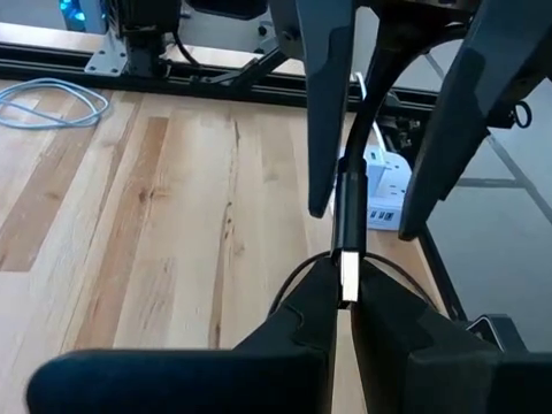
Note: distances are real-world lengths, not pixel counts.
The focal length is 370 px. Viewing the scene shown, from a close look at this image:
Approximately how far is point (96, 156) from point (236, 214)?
0.193 meters

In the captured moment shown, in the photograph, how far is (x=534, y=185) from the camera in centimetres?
188.0

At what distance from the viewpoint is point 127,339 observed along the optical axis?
12.75 inches

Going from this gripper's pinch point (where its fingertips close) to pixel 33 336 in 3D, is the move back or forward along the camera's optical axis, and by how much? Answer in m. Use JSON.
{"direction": "forward", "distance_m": 0.211}

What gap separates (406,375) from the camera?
5.9 centimetres

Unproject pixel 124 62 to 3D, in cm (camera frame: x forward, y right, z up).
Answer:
(59.1, -23.0, 22.1)

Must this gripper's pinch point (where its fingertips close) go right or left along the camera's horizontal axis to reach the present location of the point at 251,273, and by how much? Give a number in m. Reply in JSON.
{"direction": "left", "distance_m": 0.044}

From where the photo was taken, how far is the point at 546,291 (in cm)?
139.7

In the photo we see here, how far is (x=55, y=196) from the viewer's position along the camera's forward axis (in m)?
0.425

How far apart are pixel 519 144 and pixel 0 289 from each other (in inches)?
100.28

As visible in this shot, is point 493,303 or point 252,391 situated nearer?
point 252,391

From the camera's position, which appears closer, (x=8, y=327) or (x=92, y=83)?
(x=8, y=327)

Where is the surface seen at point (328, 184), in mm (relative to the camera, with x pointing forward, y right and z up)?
(104, 15, 6)

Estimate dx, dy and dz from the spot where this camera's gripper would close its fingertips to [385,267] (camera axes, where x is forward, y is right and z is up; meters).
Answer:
(0.298, 0.103, -0.047)

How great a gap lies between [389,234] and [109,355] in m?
0.435

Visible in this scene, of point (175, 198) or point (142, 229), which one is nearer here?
point (142, 229)

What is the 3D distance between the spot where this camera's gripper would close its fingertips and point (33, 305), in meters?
0.329

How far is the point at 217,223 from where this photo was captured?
423mm

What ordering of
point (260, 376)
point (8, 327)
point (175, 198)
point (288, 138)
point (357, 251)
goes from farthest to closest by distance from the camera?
1. point (288, 138)
2. point (175, 198)
3. point (8, 327)
4. point (357, 251)
5. point (260, 376)

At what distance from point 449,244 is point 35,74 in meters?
1.475

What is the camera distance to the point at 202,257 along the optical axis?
390 mm

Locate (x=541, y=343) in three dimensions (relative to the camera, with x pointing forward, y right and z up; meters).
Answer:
(1.235, 0.943, -0.486)

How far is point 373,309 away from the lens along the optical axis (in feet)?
0.245

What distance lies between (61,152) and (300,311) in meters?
0.490

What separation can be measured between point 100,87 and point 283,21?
532 mm

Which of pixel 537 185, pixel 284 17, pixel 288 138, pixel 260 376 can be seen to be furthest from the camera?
pixel 537 185

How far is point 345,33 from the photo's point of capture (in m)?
0.102
